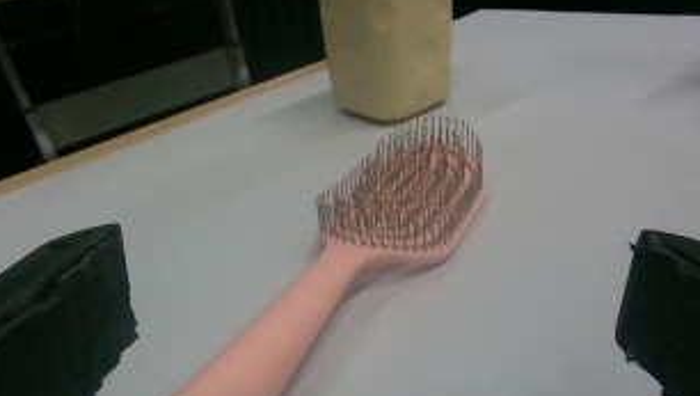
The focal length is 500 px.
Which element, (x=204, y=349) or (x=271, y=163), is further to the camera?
(x=271, y=163)

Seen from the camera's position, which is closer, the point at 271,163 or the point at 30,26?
the point at 271,163

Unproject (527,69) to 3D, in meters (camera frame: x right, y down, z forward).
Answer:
(0.168, -0.121, 0.487)

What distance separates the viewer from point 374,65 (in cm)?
38.2

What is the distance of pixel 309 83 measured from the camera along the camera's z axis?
21.00 inches

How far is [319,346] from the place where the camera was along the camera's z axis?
0.203 m

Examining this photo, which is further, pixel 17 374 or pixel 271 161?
pixel 271 161

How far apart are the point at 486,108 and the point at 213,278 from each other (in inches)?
10.58

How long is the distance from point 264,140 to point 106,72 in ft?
5.103

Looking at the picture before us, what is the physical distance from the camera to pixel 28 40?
4.779ft

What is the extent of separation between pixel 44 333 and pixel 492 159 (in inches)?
12.07

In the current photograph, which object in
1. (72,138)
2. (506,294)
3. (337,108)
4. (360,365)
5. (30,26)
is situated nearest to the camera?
(360,365)

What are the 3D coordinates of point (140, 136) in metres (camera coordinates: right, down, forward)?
(-0.219, -0.065, 0.510)

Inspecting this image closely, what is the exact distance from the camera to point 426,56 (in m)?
0.393

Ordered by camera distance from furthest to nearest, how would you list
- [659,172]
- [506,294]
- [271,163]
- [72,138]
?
[72,138] → [271,163] → [659,172] → [506,294]

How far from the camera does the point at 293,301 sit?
7.41 inches

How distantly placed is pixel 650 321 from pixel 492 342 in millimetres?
120

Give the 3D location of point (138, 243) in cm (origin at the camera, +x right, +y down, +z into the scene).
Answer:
(-12.7, 2.7, 28.8)

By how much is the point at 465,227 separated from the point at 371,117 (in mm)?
179

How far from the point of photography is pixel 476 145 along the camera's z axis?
1.143 ft

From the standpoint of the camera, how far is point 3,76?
146.4cm

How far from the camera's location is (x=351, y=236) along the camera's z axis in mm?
234

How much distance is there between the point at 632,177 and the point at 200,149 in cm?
31.0
